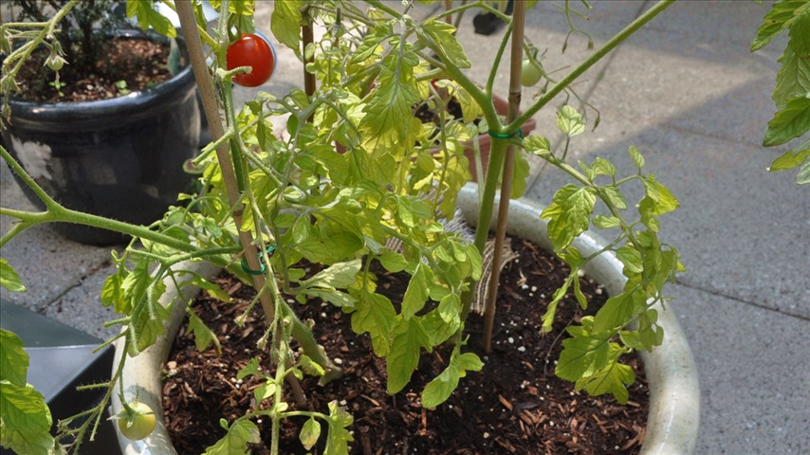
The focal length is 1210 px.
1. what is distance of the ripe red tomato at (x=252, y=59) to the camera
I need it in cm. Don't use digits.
Seventy-nine centimetres
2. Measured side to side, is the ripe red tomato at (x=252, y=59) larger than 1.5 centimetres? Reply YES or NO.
YES
